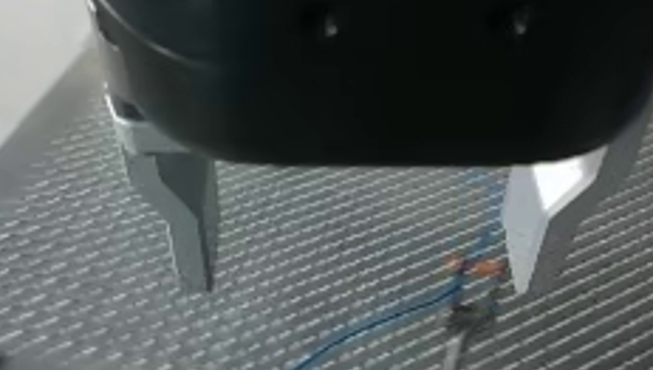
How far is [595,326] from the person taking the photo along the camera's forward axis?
71.7cm

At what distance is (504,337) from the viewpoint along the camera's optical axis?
0.696 m

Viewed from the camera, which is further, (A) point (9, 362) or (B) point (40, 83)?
(B) point (40, 83)

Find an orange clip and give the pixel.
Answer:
(470,266)

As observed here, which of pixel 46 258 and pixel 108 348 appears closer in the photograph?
pixel 108 348

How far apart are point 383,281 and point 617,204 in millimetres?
270

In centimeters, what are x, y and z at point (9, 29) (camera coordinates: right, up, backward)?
(-68.5, 33.6, -186.5)

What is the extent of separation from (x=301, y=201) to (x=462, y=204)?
156 mm

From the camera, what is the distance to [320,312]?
0.702m

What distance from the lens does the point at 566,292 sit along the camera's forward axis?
0.745 meters

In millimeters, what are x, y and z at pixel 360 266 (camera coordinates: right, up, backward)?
(30, -72, -749)

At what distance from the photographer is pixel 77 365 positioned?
636mm

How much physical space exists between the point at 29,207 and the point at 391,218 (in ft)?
1.088

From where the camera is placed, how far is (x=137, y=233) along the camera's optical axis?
757 mm

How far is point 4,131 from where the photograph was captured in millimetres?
1996

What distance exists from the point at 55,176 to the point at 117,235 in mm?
108

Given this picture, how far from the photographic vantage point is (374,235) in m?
0.783

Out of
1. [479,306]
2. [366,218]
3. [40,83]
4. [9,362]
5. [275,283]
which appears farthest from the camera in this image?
[40,83]
